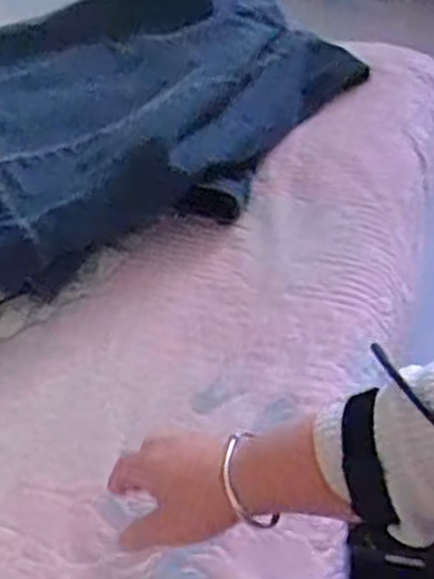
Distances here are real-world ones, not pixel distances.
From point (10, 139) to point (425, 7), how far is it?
180.0cm

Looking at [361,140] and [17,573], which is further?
[361,140]

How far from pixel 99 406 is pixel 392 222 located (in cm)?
37.9

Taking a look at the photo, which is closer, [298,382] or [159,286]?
[298,382]

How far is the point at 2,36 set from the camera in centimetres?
90.4

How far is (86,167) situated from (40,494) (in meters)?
0.312

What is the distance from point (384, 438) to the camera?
0.451 m

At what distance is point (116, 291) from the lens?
824mm

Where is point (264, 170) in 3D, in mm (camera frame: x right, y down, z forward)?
(53, -132, 935)

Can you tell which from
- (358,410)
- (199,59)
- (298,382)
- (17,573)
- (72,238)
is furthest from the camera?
(199,59)

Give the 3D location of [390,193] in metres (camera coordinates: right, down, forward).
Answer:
(0.191, -0.106, 0.918)

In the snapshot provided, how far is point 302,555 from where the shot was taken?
2.062ft

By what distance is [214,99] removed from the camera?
89.6 centimetres

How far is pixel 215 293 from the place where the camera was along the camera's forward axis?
0.821 m

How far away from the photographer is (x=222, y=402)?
733 millimetres

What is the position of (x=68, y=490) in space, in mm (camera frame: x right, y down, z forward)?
(-120, 162, 682)

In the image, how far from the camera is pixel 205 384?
74.7cm

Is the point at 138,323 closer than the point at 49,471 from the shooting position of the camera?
No

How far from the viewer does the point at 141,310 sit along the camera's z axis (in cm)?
81.1

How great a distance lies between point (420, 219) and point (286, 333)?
0.272m

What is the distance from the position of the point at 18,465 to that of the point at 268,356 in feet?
0.767

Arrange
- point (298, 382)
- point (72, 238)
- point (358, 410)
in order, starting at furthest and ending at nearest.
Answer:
point (72, 238) → point (298, 382) → point (358, 410)

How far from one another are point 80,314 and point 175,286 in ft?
0.316
